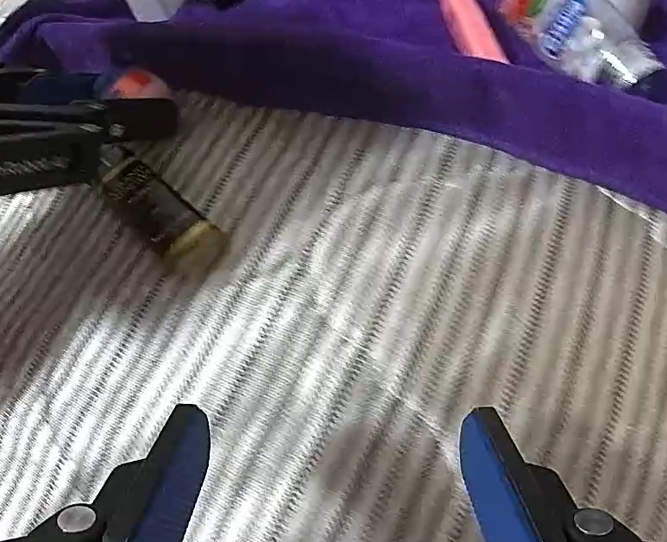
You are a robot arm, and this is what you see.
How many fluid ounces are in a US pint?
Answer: 16 fluid ounces
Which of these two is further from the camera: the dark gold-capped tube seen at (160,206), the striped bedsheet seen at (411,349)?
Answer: That's the dark gold-capped tube.
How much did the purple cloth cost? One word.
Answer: Unknown
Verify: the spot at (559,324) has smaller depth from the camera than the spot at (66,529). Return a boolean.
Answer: False
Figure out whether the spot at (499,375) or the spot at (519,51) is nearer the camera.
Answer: The spot at (499,375) is in front.
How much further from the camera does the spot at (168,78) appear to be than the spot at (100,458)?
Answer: 7.3 cm, approximately.
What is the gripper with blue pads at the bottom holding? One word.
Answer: Nothing
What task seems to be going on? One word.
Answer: Sorting, perhaps
